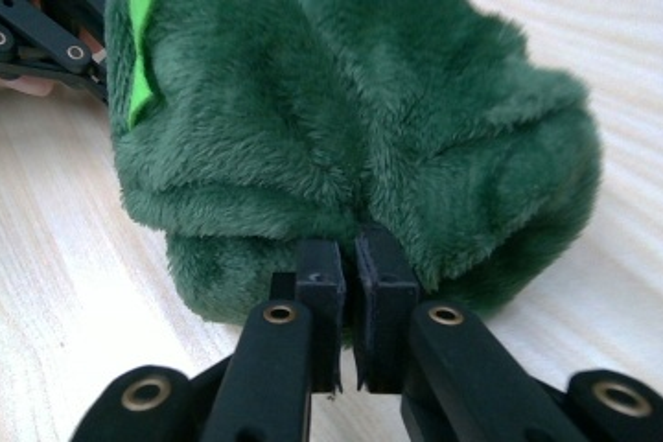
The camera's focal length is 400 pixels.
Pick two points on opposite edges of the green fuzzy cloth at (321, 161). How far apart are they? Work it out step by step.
Actual size ≈ 11.4 cm
Edge pixels: (116, 161), (599, 161)
Size in the image = 599 - 116 = 483 px
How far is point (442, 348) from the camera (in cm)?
6.0
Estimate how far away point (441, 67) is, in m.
0.110
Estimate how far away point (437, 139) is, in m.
0.109
